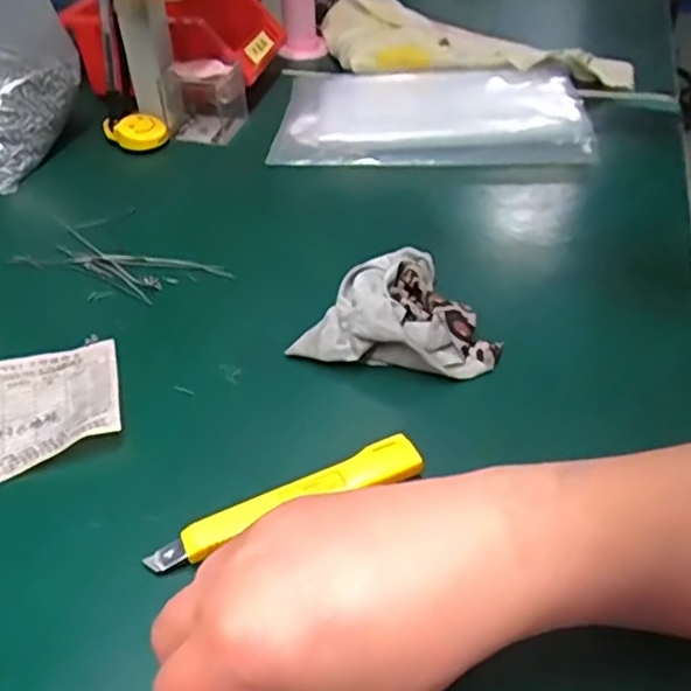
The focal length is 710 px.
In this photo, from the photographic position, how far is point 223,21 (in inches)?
29.21

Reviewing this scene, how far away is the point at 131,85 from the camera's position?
0.638 meters

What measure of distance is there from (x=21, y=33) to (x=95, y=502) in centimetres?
42.0

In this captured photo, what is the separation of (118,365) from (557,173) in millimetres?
366

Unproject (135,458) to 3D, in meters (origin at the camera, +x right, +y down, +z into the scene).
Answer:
(-0.104, 0.056, 0.353)

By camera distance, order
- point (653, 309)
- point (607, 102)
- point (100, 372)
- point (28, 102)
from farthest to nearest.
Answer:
point (607, 102) > point (28, 102) > point (653, 309) > point (100, 372)

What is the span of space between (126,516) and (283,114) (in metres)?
0.439

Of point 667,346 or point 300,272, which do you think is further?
point 300,272

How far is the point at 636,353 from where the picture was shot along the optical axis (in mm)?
562

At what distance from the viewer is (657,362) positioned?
22.01 inches

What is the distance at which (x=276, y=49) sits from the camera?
2.429 feet

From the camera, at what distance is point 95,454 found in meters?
0.353

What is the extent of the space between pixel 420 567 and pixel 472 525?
2.0 cm

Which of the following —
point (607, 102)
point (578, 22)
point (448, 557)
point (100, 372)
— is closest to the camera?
point (448, 557)

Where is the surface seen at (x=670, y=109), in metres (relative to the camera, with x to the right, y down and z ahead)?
(0.294, -0.214, 0.644)

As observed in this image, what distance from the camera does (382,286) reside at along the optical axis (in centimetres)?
43.6

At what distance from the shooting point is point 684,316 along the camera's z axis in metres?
0.499

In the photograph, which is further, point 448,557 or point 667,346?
point 667,346

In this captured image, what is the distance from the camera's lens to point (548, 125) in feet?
1.925

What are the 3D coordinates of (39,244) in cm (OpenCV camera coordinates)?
(-21.9, -7.2, 50.9)

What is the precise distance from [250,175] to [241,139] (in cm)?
6.4

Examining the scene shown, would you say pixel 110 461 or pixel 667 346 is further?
pixel 667 346

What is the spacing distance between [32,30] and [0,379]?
32.1 cm
